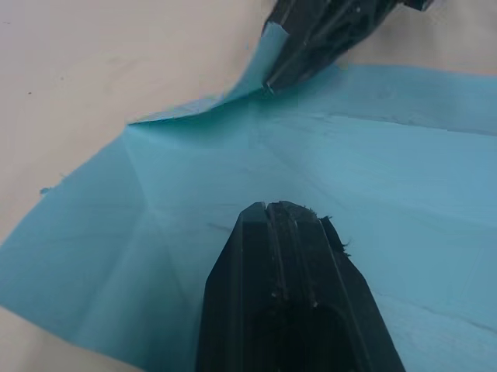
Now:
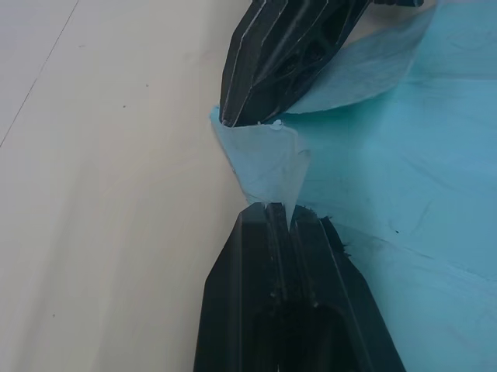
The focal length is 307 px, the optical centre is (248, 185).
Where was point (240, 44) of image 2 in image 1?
moved
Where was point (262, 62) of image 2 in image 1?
moved
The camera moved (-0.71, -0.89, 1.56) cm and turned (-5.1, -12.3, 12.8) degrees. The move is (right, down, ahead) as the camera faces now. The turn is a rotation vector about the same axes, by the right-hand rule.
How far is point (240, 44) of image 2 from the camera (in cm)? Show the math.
Match in image 1: it moved, so can't triangulate
Depth by eye ≈ 10.0 cm
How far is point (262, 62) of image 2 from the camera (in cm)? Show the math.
Match in image 1: it moved, so can't triangulate
Depth by eye ≈ 9.8 cm
